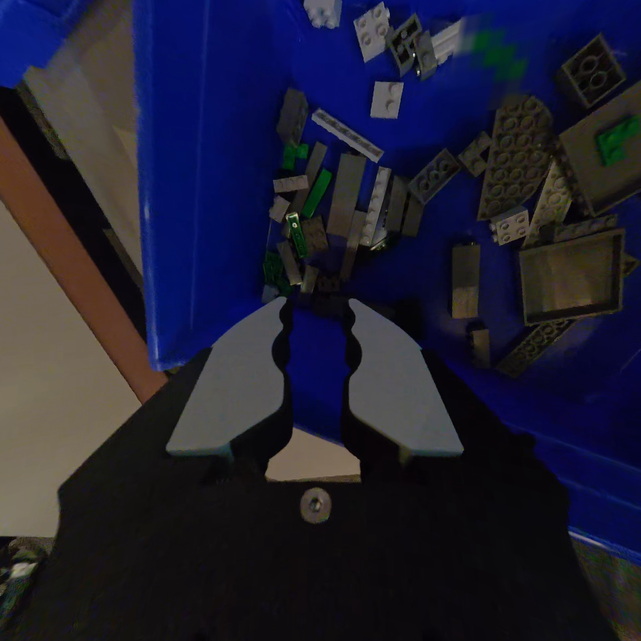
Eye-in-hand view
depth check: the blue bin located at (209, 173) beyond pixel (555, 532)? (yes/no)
yes

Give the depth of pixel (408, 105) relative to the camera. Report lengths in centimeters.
15.7 cm

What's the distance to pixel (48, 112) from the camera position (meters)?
0.213 m

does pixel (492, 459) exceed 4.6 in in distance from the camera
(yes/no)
no

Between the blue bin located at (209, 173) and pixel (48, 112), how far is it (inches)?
8.0 in

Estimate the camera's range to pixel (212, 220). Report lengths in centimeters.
14.5 cm

